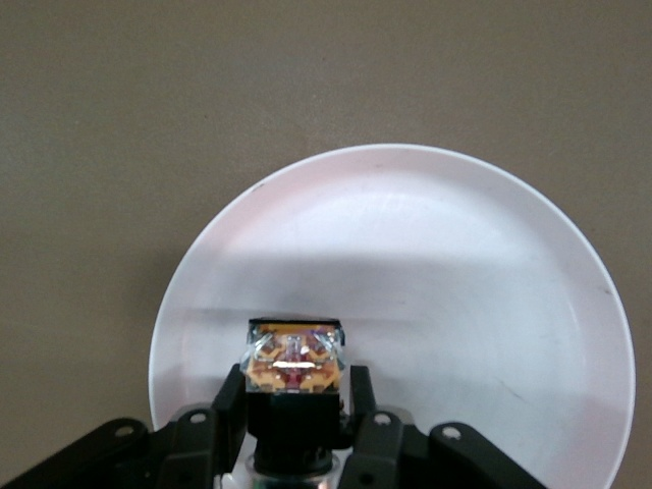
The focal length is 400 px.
Not the pixel distance, the real one: how far is the spot at pixel x=227, y=259 from the spot at pixel x=239, y=139? [inches] 2.0 in
What's the range from the camera to the spot at pixel x=479, y=397? [inches] 6.3 in
Work out how far the spot at pixel x=80, y=268 is from the spot at pixel x=335, y=263. [inches] 4.4 in
Let me check the distance from the spot at pixel x=454, y=209 to the spot at pixel x=590, y=187. [inches] 2.4 in
Estimate the camera's range to the spot at pixel x=590, y=187. [inches] 6.3 in
How far off is the spot at pixel x=80, y=268 from whoever took this picture? [inches] 6.8 in
Let me know the depth of the spot at pixel x=454, y=209. [inches] 5.9 in
